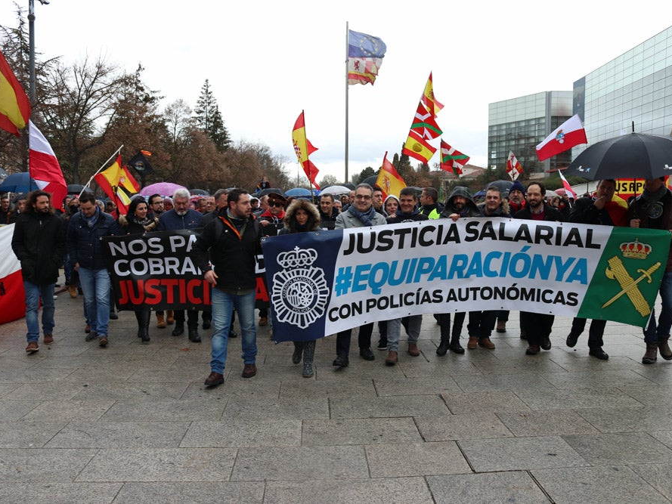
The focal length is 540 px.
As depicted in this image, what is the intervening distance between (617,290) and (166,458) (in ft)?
15.9

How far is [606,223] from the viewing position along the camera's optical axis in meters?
6.06

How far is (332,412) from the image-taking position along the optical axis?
4.59 metres

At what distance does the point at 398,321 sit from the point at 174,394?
244 cm

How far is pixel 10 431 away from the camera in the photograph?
4231mm

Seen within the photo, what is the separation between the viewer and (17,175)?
1559 centimetres

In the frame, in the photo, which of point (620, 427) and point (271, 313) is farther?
point (271, 313)

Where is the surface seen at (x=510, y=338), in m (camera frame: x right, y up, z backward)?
(2.29, -1.13, -7.10)

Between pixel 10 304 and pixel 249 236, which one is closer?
pixel 249 236

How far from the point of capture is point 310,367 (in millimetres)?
5603

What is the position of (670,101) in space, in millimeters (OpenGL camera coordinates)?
(30183, 13559, -48624)

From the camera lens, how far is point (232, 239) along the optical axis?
5.38 meters

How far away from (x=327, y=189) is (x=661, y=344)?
30.8 feet

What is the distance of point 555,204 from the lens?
1000 centimetres

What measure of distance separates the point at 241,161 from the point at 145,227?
5507 cm

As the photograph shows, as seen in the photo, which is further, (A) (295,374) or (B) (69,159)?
(B) (69,159)

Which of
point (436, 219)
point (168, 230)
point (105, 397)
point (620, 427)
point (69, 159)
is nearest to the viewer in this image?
point (620, 427)

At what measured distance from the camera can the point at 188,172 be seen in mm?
49022

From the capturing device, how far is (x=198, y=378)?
5.57m

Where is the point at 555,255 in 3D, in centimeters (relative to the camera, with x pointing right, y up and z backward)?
(243, -3, -598)

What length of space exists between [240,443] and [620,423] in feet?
9.69

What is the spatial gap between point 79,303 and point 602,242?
858 cm

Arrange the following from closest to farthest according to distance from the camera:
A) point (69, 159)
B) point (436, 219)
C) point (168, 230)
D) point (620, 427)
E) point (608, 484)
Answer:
point (608, 484) < point (620, 427) < point (436, 219) < point (168, 230) < point (69, 159)
